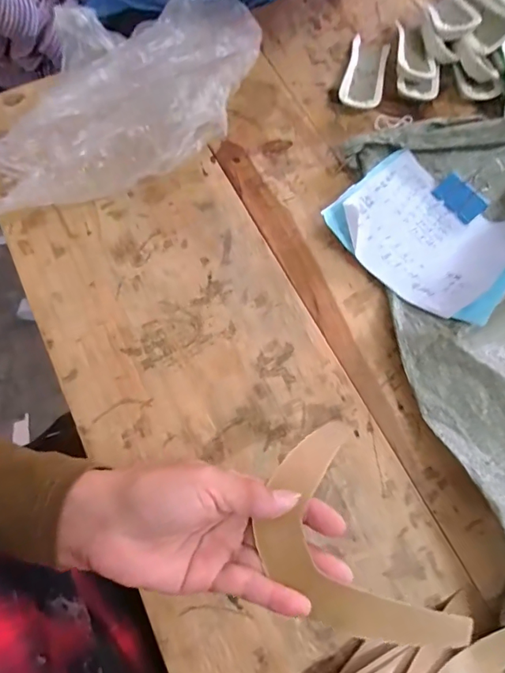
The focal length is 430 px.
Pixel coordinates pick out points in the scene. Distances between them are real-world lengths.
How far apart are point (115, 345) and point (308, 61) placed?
421mm

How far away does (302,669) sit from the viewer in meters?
0.316

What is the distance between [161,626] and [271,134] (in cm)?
48.6

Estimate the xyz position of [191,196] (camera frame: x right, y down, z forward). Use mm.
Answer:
(-66, -150, 455)

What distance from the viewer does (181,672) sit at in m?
0.314

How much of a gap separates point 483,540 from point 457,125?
0.404 m

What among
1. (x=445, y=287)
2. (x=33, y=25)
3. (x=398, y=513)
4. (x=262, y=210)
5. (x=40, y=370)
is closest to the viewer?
(x=398, y=513)

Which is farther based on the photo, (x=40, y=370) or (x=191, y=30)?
(x=40, y=370)

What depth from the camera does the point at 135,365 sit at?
0.389 m

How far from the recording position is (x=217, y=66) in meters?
0.437

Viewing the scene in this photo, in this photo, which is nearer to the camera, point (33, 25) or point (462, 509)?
point (462, 509)

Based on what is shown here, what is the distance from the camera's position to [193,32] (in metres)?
0.436

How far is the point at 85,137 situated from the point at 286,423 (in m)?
0.344

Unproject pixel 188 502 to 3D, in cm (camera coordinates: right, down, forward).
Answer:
(-3.6, 9.2, 23.7)

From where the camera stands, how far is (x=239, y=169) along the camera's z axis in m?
0.471

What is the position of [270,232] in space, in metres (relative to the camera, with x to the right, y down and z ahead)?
(0.019, -0.109, 0.444)

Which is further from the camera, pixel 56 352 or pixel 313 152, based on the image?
pixel 313 152

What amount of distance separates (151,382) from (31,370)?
0.867 meters

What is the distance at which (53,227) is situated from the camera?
436mm

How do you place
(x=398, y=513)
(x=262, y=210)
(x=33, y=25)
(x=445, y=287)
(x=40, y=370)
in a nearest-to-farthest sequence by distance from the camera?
(x=398, y=513), (x=445, y=287), (x=262, y=210), (x=40, y=370), (x=33, y=25)

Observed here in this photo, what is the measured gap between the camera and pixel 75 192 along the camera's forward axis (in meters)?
0.401

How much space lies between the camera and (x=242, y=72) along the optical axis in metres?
0.469

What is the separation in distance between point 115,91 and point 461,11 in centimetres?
43.9
